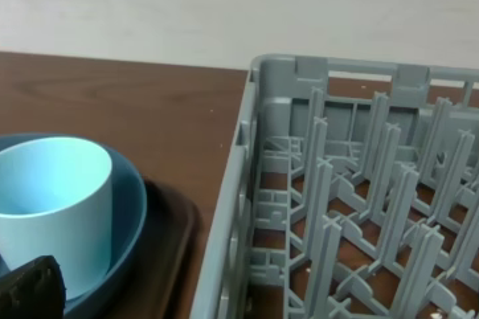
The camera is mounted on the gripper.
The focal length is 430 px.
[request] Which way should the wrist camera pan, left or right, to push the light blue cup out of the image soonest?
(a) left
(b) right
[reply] b
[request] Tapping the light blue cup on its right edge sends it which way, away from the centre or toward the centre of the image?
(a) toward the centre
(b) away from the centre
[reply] b
